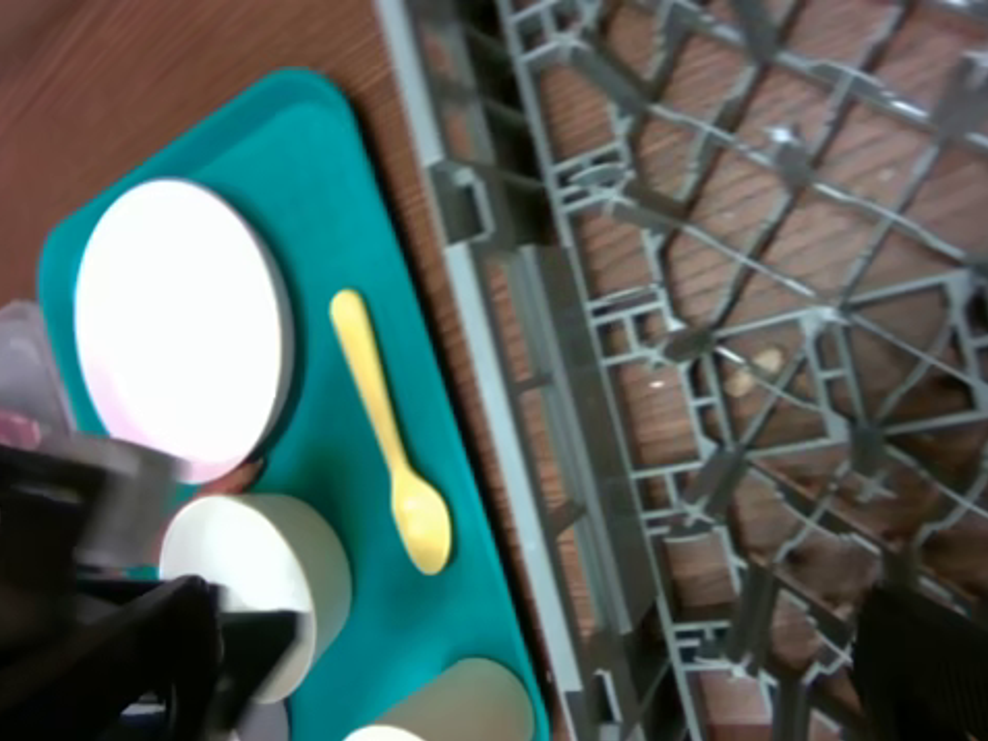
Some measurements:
(1) wrist camera: gripper needs up or down to point at the dish rack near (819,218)?
Solution: Up, toward the dish rack.
(2) How far is the dish rack displaced sideways from the gripper fingers in mm?
Solution: Something like 113 mm right.
(3) How far forward until the jaws are level with the dish rack in mm?
Solution: 200 mm ahead.
